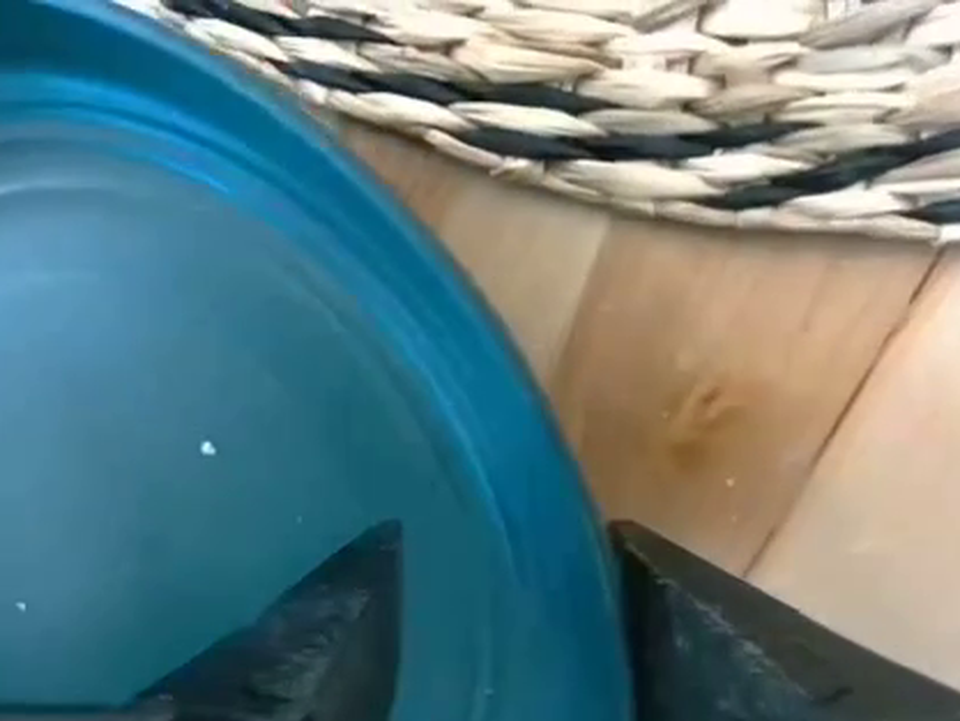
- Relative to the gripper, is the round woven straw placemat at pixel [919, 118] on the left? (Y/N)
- N.
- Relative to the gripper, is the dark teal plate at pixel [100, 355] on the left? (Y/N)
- Y.
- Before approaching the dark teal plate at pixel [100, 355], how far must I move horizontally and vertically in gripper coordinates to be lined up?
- 6.5 centimeters to the left, 2.4 centimeters up.
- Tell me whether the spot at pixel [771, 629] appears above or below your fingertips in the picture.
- Below.
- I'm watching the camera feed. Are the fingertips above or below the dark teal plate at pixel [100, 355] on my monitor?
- Below.
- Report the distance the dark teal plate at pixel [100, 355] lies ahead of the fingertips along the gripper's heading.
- About 2.1 centimeters.
